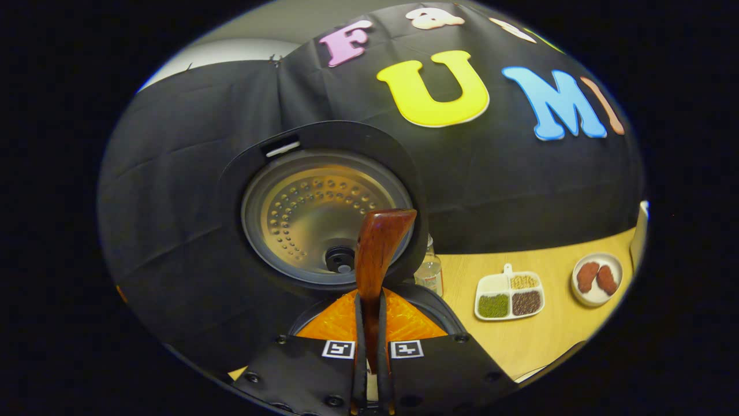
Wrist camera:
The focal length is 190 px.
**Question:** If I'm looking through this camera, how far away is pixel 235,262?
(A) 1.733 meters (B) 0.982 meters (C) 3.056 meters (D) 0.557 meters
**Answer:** D

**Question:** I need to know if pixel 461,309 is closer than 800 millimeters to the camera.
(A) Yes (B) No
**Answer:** A

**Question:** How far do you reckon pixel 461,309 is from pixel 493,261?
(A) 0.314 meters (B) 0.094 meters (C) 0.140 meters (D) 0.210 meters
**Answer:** D

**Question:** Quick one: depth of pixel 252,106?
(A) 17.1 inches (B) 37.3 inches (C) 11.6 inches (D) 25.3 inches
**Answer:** D

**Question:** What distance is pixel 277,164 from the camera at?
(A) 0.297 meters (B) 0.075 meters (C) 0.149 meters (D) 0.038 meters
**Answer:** C

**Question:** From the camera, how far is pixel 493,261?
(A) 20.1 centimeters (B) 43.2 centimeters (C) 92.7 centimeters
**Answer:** B

